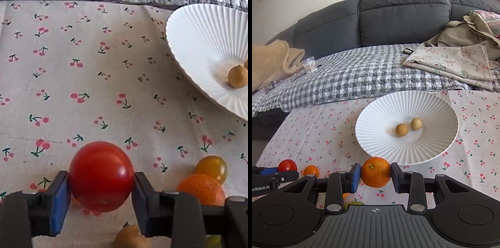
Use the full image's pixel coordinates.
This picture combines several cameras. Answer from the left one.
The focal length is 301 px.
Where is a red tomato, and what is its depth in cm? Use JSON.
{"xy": [102, 176], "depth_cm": 13.6}
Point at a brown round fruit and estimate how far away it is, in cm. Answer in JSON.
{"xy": [132, 246], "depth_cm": 18.8}
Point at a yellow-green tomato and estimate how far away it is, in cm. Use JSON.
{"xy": [212, 168], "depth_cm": 23.3}
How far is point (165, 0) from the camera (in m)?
0.412
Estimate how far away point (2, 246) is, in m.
0.068
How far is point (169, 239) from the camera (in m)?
0.212
